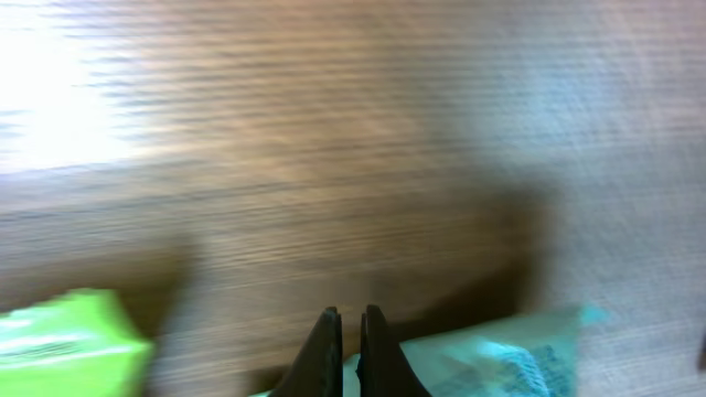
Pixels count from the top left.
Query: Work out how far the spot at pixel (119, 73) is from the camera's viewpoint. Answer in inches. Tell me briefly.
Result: The z-distance from the camera to the spot at pixel (119, 73) is 3.5 inches.
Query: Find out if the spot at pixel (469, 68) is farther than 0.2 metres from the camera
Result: No
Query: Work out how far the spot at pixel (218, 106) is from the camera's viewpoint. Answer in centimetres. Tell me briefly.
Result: In this image, the depth of the spot at pixel (218, 106) is roughly 9.6 centimetres.
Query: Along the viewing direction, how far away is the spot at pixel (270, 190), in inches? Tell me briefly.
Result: In this image, the depth of the spot at pixel (270, 190) is roughly 4.2 inches.
